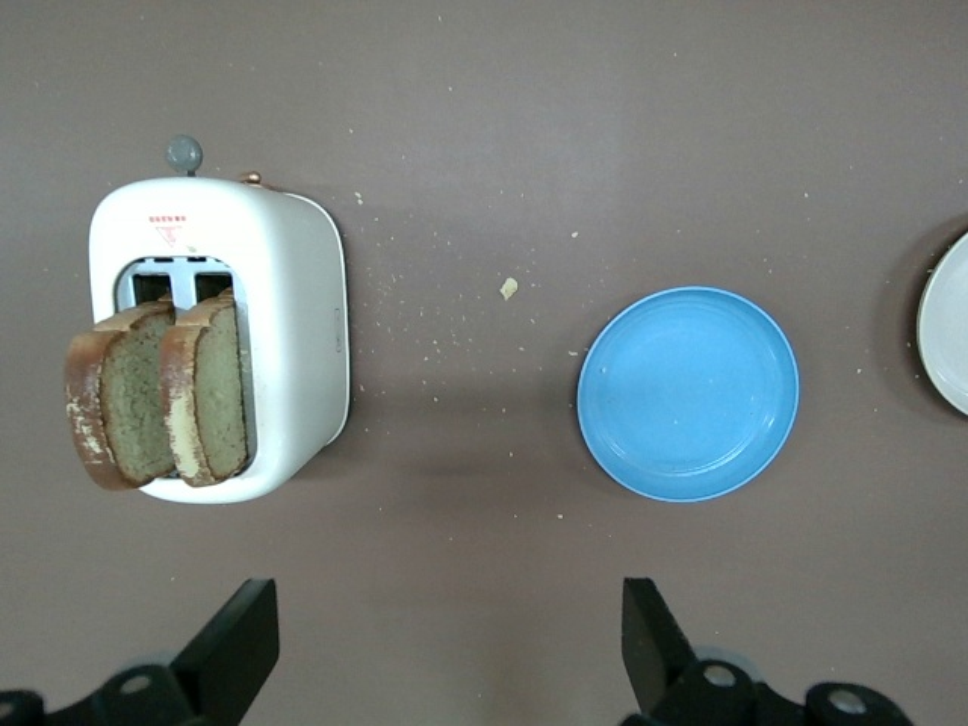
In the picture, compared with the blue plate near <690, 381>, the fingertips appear lower.
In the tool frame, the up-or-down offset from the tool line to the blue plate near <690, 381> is 1.8 cm up.
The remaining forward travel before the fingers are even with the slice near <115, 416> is 16.6 cm.
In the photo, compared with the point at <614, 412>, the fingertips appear lower.
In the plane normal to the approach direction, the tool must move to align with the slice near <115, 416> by 20.1 cm to the left and 2.1 cm up.
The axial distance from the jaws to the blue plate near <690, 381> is 37.8 cm.
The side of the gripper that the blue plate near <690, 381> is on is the right.
